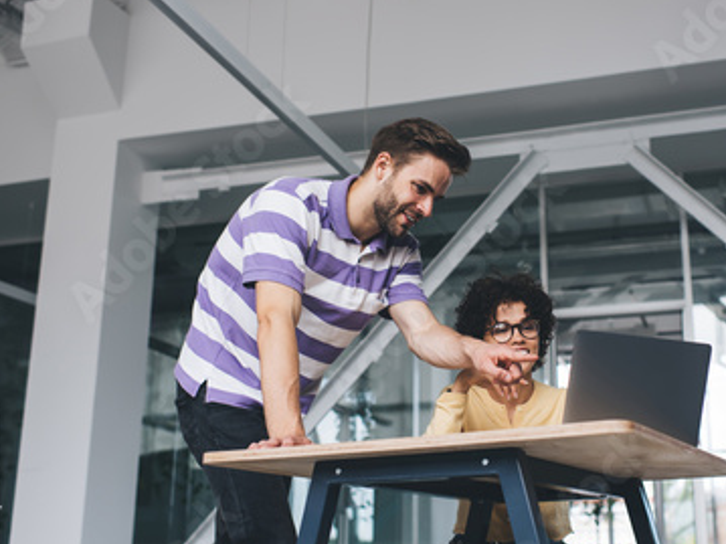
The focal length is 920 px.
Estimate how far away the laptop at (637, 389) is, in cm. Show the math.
Edges: (569, 376), (705, 395)
Real size ≈ 24.3 cm
Size in pixels = √((705 − 569)² + (395 − 376)²) = 137 px
Depth = focal length × real size ÷ size in pixels = 920 × 24.3 ÷ 137 = 163.2 cm
